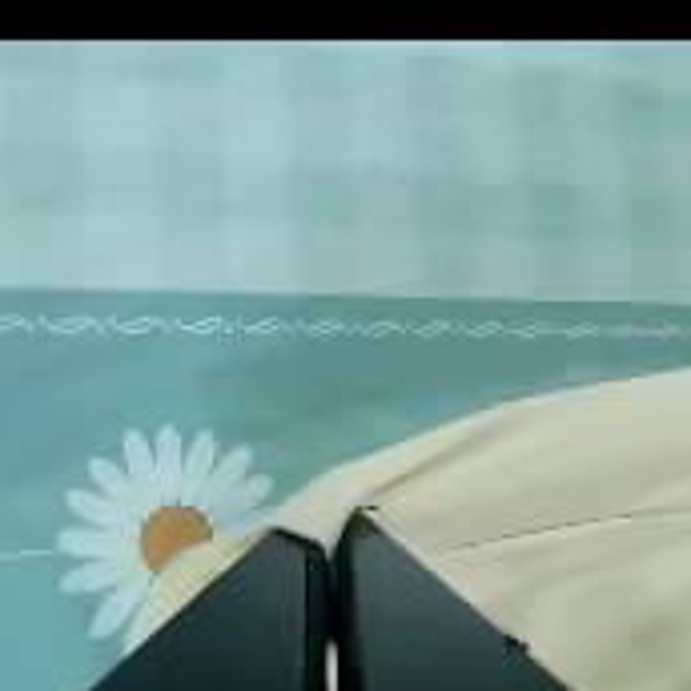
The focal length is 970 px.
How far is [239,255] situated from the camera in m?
0.54

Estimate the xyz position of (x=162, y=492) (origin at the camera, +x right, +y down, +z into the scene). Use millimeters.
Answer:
(-93, 75, 491)

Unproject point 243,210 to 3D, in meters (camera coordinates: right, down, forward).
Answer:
(-0.057, -0.075, 0.543)

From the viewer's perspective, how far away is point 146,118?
53.5cm

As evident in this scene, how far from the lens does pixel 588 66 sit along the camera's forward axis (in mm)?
655

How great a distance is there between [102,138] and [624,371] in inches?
13.64

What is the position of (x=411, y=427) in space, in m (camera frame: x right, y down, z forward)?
(0.038, 0.047, 0.553)

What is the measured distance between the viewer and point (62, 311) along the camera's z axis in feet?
1.62

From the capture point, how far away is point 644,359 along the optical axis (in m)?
0.62

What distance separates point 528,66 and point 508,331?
180mm

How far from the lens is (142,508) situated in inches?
19.11

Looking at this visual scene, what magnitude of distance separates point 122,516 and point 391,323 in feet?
0.62

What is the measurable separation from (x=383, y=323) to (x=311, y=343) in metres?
0.05

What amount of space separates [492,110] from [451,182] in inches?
2.40

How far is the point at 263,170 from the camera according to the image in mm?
553

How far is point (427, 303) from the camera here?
573 mm

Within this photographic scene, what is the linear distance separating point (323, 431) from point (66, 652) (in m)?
0.17

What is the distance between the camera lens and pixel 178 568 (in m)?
0.48
